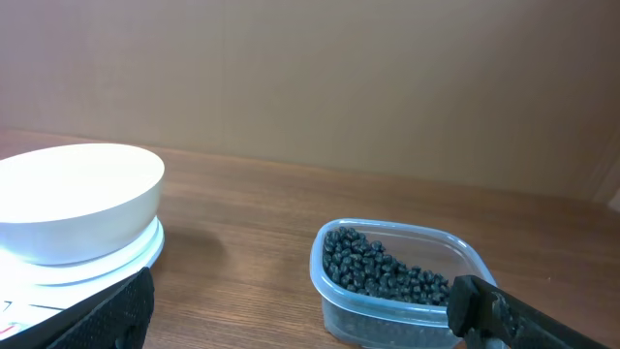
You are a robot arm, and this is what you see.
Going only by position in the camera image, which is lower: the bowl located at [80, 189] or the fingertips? The fingertips.
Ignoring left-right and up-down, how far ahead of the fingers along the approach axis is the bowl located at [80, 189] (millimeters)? About 256 mm.
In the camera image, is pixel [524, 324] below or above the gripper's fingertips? Below.
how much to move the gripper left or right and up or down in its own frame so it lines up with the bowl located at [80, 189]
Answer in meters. Left 0.271 m; down 0.100 m.
